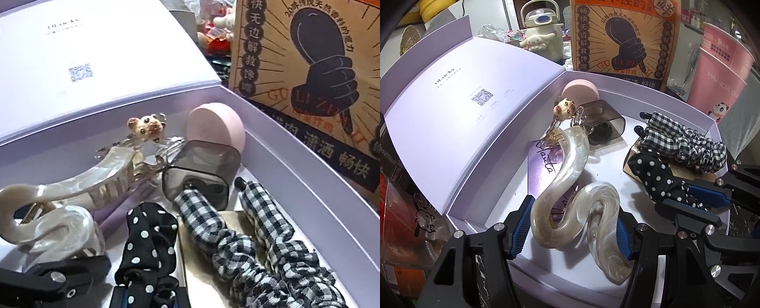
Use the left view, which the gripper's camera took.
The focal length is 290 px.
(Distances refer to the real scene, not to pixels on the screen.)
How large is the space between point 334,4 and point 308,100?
75 mm

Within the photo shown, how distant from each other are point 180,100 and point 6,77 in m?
0.154

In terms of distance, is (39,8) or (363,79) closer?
(363,79)

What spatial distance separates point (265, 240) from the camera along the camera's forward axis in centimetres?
13.5

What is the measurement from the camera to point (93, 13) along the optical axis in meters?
0.276

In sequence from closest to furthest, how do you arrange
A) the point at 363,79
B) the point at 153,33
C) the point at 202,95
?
the point at 363,79 < the point at 202,95 < the point at 153,33

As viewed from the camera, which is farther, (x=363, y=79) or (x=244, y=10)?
(x=244, y=10)

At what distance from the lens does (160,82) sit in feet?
0.764

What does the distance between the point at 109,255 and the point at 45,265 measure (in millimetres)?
63

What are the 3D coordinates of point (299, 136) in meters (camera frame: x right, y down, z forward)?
(0.085, -0.017, 0.216)

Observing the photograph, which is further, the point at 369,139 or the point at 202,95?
the point at 202,95

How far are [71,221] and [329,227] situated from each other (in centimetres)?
14.8

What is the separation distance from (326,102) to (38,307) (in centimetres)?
20.9

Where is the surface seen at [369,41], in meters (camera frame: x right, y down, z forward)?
(0.115, -0.078, 0.151)

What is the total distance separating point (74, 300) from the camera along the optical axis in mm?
142

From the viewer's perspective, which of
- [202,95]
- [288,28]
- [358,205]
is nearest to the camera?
[358,205]

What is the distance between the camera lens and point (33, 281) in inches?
3.59

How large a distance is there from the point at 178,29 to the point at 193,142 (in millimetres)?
135

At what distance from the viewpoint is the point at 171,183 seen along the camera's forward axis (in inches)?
7.53

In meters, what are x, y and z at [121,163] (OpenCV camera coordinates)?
(-0.039, 0.005, 0.163)

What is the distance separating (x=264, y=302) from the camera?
9.9cm

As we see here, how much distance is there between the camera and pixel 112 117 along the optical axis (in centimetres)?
21.8

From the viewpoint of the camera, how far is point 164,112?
0.236 m
